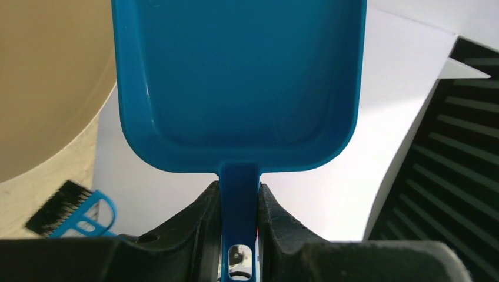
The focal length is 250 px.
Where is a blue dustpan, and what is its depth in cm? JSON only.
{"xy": [239, 69], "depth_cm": 13.5}
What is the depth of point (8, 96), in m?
0.168
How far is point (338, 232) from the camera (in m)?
0.883
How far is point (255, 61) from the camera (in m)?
0.134
